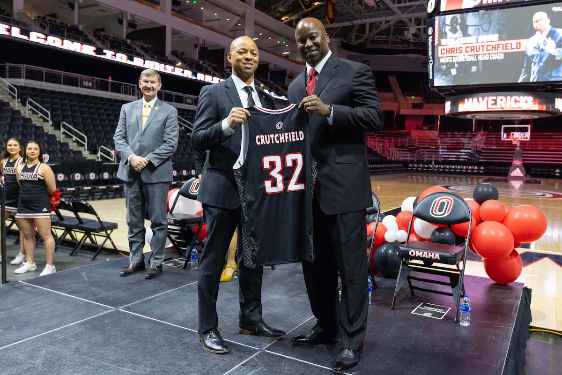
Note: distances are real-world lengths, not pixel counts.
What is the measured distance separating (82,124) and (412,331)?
1374cm

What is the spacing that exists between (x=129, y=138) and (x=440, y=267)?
9.22 ft

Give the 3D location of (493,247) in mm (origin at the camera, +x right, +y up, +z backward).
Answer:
(1742, -494, -3578)

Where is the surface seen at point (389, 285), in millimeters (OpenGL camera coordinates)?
(920, -825, -3688)

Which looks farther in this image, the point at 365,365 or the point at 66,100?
the point at 66,100

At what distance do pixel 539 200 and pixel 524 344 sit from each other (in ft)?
33.5

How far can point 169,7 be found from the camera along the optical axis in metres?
21.4

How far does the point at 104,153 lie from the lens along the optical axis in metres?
13.3

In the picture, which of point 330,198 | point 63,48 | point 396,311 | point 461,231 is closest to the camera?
point 330,198

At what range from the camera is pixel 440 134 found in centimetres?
3231

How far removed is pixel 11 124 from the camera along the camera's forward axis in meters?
11.5

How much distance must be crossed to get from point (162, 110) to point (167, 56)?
727 inches

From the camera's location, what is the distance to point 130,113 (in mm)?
3842

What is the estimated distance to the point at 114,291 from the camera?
326cm

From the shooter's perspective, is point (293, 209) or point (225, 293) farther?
point (225, 293)

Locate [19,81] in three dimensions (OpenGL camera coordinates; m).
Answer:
(-8.83, 3.58, -14.73)

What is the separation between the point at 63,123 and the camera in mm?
12930

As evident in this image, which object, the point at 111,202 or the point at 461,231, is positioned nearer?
the point at 461,231

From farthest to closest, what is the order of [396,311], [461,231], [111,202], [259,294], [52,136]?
[52,136], [111,202], [461,231], [396,311], [259,294]

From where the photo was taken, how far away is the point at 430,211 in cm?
352

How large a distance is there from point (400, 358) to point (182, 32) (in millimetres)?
22550

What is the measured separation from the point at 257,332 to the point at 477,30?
11805 millimetres

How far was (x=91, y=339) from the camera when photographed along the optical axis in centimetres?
238
